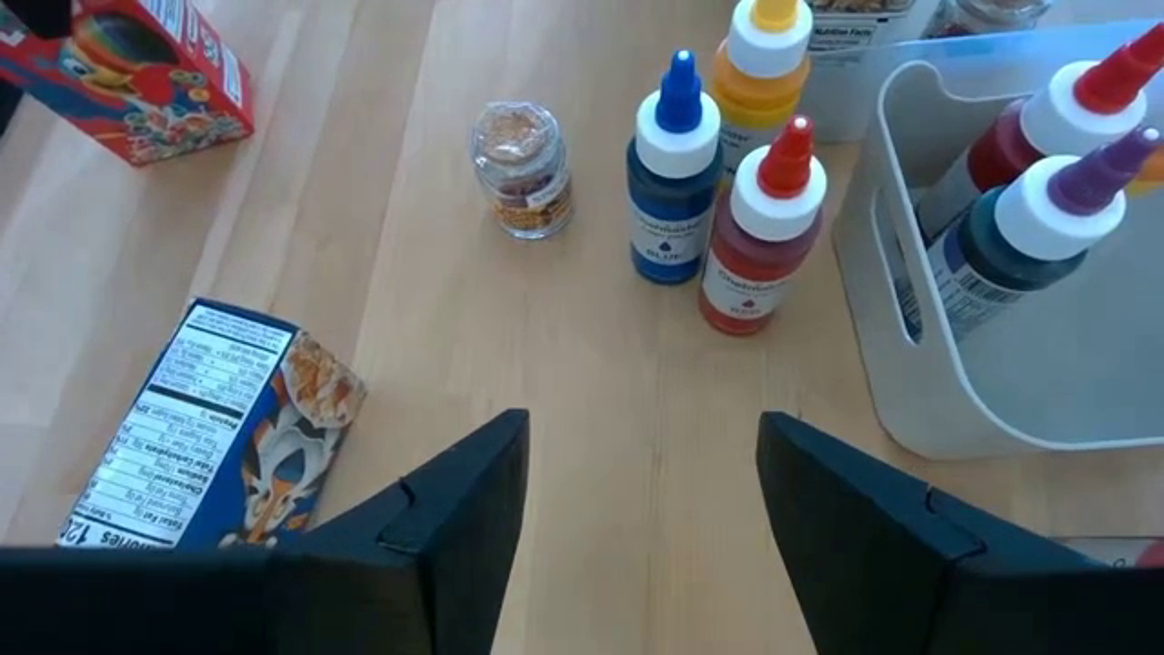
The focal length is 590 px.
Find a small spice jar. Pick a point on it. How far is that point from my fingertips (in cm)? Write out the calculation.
Where the fingertips would meet: pixel (642, 436), depth ≈ 11.0 cm
Small spice jar: pixel (522, 168), depth ≈ 24.0 cm
Ahead = object depth − fingertip depth = 24.0 − 11.0 = 13.0 cm
Right of the fingertips ≈ -3.6 cm
Down from the fingertips ≈ -8.6 cm
Straight-line distance = √(ahead² + right² + down²) = √(13.0² + (-3.6)² + (-8.6)²) = 16.0 cm
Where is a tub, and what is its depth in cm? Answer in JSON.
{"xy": [912, 346], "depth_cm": 19.9}
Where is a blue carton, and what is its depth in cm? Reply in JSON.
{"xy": [200, 428], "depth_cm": 18.4}
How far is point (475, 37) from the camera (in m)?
0.34
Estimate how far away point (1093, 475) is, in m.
0.23
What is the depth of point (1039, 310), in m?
0.25
